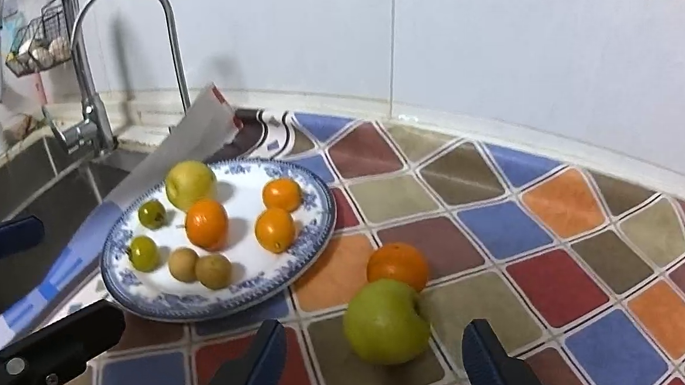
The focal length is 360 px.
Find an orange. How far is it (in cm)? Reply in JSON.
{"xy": [397, 265], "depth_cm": 22.7}
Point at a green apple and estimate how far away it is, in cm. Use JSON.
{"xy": [385, 322], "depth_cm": 18.3}
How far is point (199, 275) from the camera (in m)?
0.234
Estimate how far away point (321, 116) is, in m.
0.390
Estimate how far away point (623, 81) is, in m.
0.266
